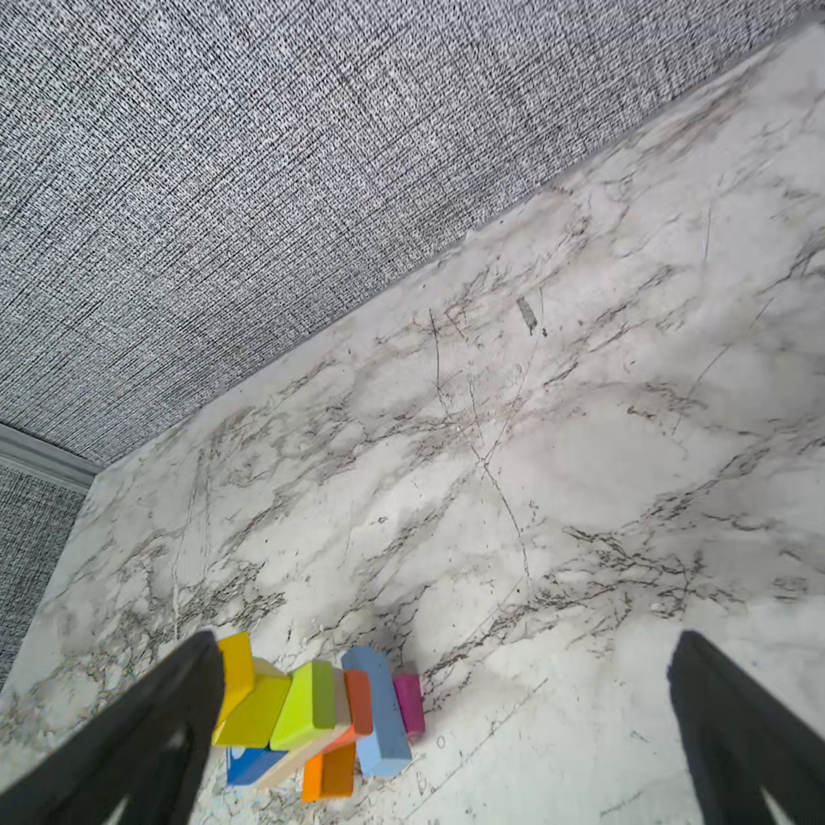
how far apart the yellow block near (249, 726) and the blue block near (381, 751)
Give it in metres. around 0.070 m
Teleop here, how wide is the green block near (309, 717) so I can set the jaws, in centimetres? around 2.7 cm
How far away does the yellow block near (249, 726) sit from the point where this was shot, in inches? around 8.7 in
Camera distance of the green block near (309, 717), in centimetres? around 22.3 cm
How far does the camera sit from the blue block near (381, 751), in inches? around 9.6 in
